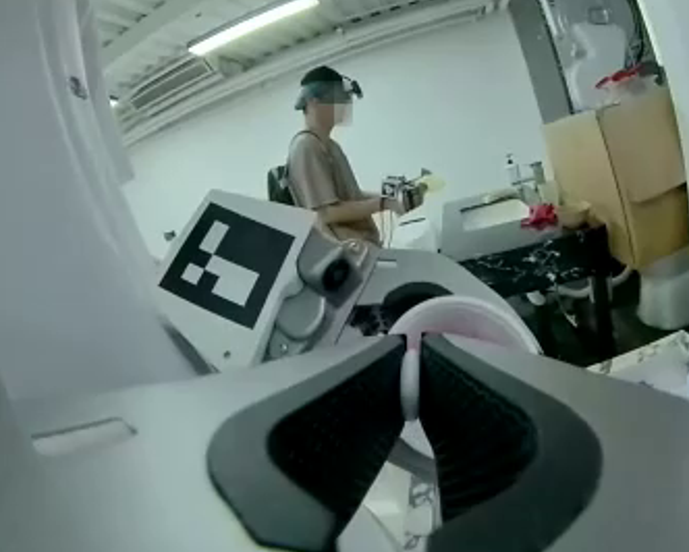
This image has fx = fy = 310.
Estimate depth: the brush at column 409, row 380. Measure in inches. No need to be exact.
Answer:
Roughly 4 in
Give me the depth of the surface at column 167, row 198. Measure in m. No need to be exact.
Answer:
Roughly 3.93 m
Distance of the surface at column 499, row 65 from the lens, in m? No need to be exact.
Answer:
Roughly 2.26 m
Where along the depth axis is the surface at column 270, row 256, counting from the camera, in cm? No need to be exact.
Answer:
Roughly 16 cm
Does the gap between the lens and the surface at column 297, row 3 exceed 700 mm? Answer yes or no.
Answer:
Yes
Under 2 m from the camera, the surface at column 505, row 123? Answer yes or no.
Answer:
No
